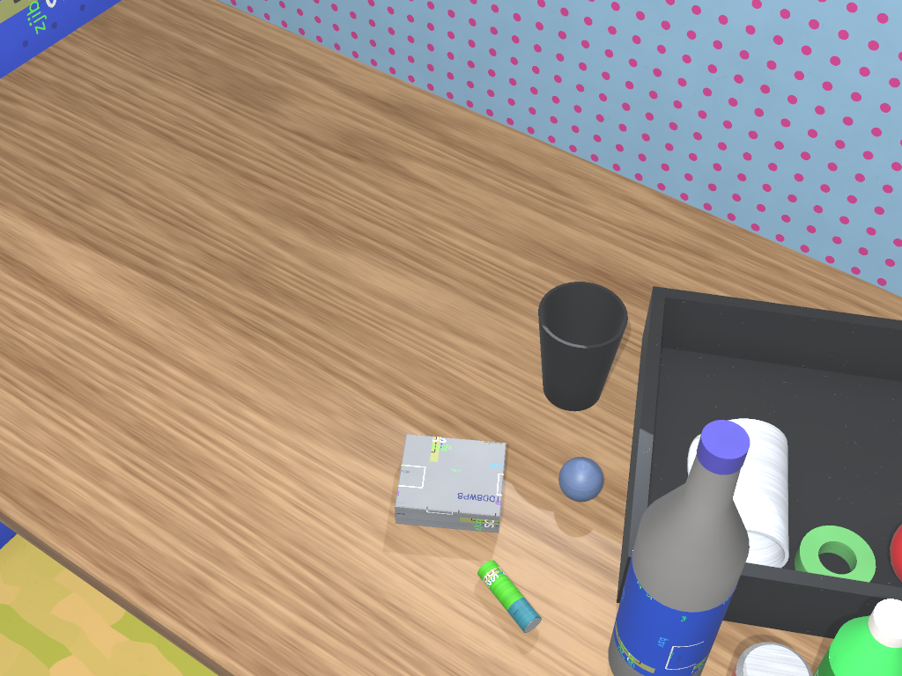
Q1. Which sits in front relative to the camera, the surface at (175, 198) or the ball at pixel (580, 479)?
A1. ball at pixel (580, 479)

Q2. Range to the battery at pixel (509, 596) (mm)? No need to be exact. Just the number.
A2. 970

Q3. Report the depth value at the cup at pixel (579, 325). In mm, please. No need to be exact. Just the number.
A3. 1116

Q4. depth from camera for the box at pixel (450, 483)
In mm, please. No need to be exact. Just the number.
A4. 1029

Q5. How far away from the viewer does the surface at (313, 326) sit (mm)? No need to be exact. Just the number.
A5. 1185

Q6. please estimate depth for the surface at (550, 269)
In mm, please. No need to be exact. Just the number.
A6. 1242

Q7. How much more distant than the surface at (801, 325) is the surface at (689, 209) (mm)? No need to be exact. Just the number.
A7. 194

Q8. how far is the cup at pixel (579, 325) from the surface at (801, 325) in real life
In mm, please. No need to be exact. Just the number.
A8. 209

